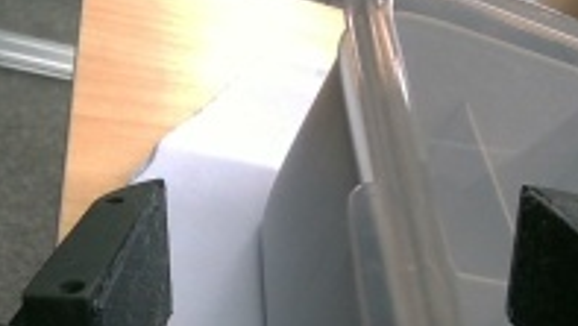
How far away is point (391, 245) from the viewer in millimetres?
121

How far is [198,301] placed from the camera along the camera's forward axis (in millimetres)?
196

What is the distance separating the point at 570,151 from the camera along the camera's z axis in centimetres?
24.2

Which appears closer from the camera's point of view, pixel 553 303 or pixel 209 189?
pixel 553 303

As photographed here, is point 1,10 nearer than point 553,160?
No

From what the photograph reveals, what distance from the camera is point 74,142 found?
0.246 meters

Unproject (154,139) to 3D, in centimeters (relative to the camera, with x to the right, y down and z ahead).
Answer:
(-5.6, -0.9, 26.3)

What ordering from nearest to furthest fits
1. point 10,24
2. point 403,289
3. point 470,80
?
point 403,289 → point 470,80 → point 10,24

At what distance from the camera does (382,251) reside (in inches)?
4.79

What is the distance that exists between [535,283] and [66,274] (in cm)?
6.9

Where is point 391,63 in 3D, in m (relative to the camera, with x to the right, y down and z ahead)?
(0.025, -0.024, 0.159)

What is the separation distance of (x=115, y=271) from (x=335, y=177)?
9.0cm

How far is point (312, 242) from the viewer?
6.56 inches

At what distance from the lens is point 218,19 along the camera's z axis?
0.341m

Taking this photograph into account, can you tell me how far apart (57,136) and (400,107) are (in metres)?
1.035

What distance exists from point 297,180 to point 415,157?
5.5 cm

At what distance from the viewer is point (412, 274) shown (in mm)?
117

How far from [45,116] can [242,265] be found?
0.997m

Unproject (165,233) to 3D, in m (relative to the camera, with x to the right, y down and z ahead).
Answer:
(-0.021, 0.012, 0.107)

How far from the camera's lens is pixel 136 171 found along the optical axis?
24.7 cm

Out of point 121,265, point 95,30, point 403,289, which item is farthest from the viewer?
point 95,30

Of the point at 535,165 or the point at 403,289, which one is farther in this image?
the point at 535,165

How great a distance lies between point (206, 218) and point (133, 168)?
4.6 centimetres
